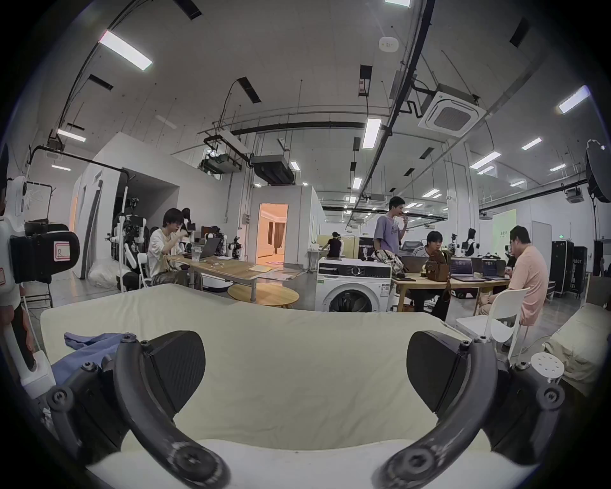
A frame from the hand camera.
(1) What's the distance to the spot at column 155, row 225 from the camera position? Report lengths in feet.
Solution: 13.5
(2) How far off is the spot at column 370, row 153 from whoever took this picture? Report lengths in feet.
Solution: 22.9
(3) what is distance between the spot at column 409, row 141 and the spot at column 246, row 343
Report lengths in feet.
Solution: 25.5
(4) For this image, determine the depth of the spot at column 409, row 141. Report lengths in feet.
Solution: 17.9
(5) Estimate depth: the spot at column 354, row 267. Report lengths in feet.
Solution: 4.4
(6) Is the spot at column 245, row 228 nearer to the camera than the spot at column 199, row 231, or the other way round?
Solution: spot at column 199, row 231
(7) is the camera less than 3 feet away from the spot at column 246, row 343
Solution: yes
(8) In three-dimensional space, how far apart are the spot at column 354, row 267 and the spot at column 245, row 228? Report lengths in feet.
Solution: 18.7
